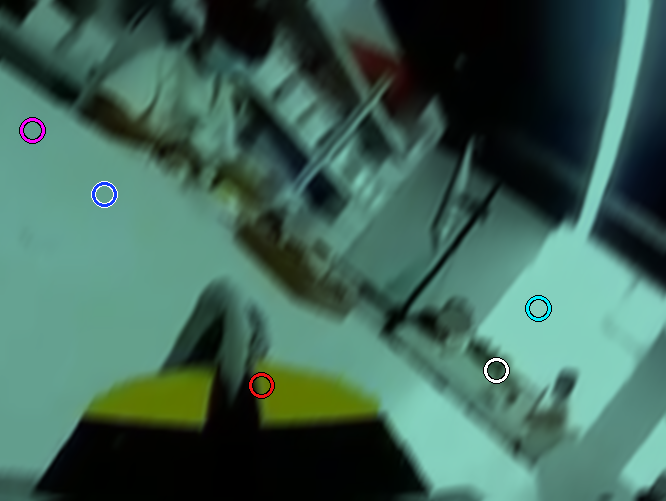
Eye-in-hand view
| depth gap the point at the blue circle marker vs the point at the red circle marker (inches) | 22.8 |
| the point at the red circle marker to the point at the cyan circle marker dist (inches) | 222.9 |
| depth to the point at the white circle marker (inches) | 138.3 |
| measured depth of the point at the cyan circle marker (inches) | 209.1 |
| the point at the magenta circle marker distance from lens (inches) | 24.8 |
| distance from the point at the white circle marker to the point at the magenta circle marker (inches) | 133.8 |
